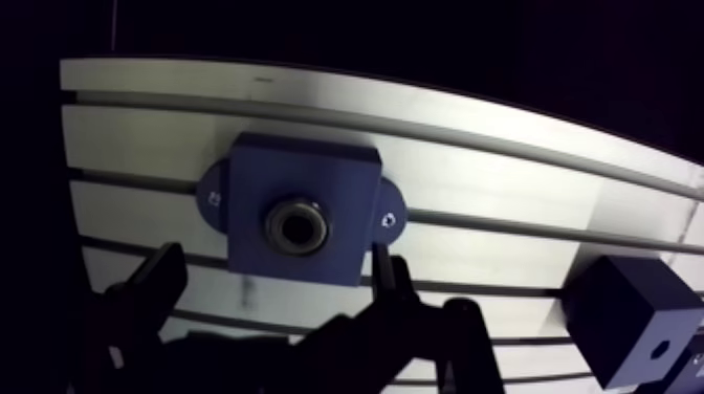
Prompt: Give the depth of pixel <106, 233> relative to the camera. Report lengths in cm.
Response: 23.2 centimetres

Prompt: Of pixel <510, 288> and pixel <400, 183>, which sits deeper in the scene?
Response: Pixel <510, 288>

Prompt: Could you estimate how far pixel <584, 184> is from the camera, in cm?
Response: 23.0 centimetres

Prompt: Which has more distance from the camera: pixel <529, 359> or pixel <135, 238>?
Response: Pixel <529, 359>

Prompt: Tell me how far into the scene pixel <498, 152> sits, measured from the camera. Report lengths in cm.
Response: 22.4 centimetres

